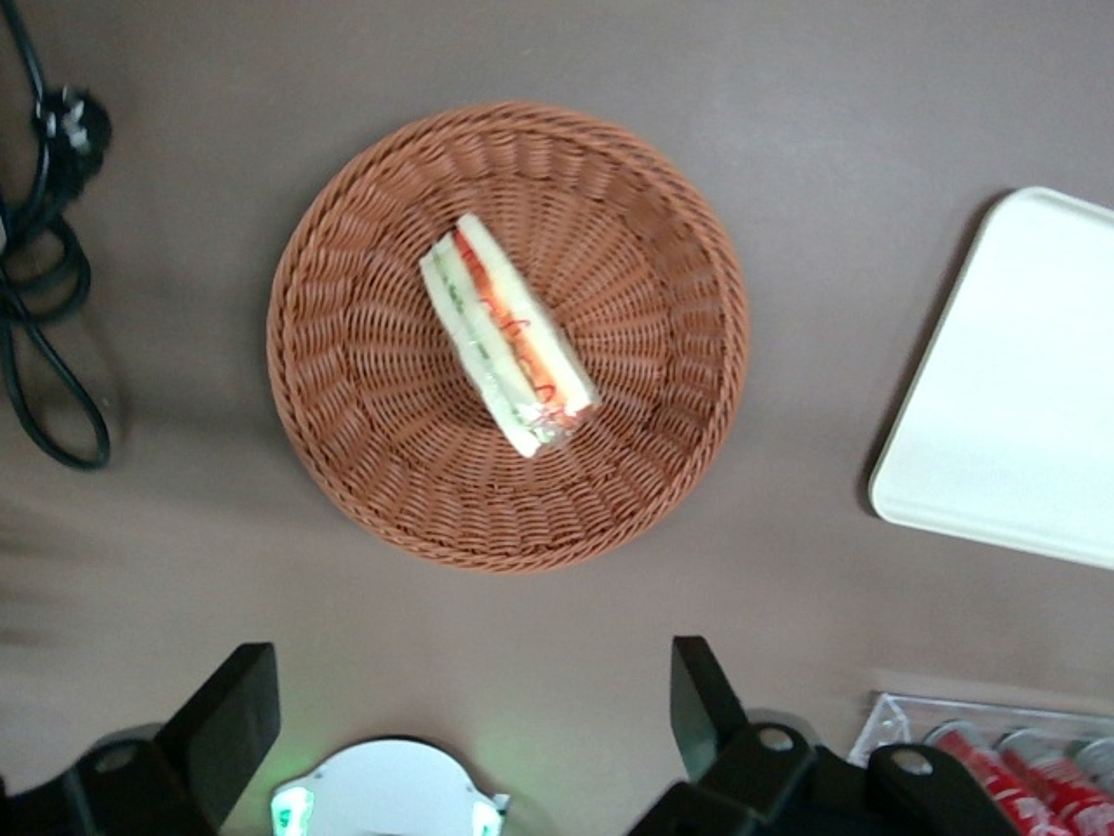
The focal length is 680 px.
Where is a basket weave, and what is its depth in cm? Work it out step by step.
Location: (613, 239)
Edge pixels: (268, 337), (747, 337)
Apparent span = 747 − 268 = 479 px
Actual span ≈ 28.8 cm
Depth = focal length × actual span / apparent span = 680 × 28.8 / 479 = 40.9 cm
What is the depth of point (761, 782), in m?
0.095
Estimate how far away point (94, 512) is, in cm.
46.4
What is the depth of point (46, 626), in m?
0.488
